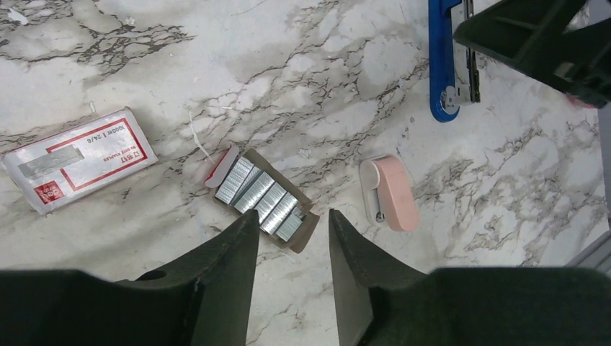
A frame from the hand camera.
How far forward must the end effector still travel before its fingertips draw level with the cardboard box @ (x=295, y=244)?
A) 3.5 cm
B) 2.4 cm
A
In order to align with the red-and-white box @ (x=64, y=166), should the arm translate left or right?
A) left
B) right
A
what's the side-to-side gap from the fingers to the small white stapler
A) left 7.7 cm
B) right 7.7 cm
B
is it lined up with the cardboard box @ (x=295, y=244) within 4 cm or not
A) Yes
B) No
B
